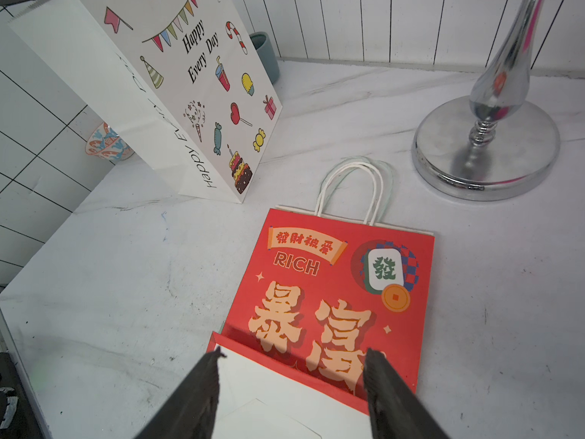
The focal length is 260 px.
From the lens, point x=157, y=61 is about 10.3 in away.
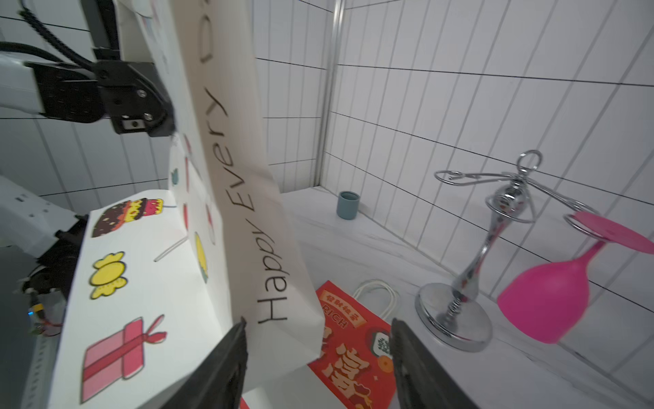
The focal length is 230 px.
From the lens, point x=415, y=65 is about 24.7 in away.
